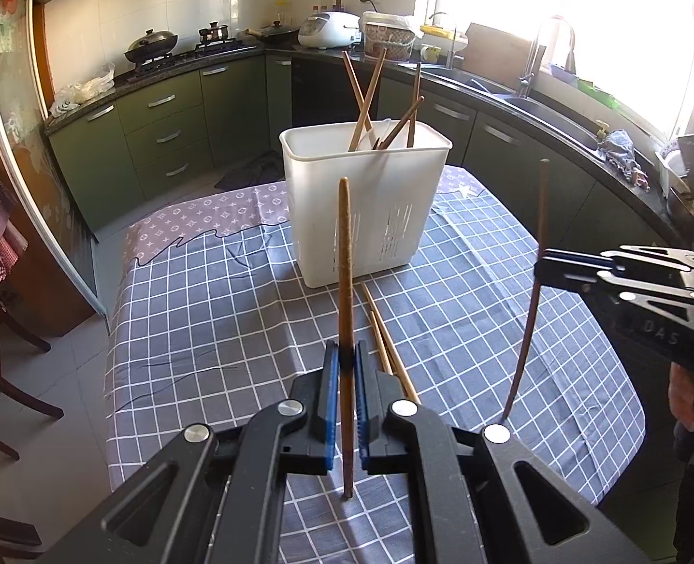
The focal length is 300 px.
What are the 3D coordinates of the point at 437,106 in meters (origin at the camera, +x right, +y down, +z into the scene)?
(0.291, -0.561, 0.800)

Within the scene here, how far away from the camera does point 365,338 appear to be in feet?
0.942

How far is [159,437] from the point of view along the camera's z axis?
203mm

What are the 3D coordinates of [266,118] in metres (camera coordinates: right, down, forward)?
(-0.507, -1.027, 1.615)

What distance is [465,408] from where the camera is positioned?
244mm

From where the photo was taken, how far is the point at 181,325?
28.0cm

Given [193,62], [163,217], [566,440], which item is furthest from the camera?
[193,62]

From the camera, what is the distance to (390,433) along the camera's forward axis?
7.4 centimetres

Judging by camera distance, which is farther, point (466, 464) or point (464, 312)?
point (464, 312)

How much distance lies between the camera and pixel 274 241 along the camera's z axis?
363 millimetres

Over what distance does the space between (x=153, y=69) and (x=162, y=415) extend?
71.32 inches

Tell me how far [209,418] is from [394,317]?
20.7 centimetres

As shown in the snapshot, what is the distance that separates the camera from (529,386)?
256 millimetres

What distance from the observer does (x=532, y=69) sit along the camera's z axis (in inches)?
30.27

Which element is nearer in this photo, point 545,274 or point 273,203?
point 545,274

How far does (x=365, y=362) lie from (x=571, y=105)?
140.6 centimetres

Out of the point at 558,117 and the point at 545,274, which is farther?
the point at 558,117

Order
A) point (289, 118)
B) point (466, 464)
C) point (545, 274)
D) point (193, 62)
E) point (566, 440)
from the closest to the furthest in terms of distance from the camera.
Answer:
point (466, 464) → point (545, 274) → point (566, 440) → point (193, 62) → point (289, 118)

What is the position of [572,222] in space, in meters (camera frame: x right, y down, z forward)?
(0.640, -0.166, 0.653)

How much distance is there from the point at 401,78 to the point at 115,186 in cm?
151.3

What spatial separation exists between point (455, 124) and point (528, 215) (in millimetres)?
364

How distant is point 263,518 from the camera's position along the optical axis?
4.2cm

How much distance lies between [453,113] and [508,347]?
2.575 ft
